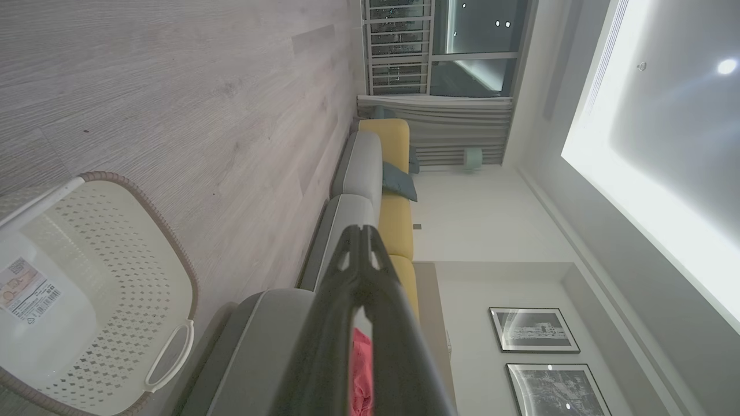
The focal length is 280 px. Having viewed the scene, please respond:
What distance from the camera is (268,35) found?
115.3cm

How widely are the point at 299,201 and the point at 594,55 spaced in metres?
3.798

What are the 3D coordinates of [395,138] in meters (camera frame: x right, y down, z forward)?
(0.334, -0.696, 3.297)

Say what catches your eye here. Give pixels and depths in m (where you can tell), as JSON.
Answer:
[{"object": "clothing", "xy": [361, 375]}, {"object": "basket", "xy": [87, 295], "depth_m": 0.434}]

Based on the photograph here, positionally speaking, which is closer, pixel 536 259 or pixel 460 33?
pixel 536 259

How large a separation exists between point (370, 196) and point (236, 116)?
1361 mm

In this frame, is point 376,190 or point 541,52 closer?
point 376,190

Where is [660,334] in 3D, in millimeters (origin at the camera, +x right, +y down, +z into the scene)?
(2466, 1152, 2206)

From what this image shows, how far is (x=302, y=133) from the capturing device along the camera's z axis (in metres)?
1.583

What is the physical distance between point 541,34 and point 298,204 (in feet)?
13.372

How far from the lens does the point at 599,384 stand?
2.217 meters

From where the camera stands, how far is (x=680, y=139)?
7.691 feet

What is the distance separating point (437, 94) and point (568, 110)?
183.4 cm

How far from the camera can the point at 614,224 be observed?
2.822 metres

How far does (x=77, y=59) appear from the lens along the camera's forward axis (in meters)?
0.433

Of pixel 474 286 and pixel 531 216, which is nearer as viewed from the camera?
pixel 474 286

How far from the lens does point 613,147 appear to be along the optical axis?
3.050 m

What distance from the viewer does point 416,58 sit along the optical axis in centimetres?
409.5
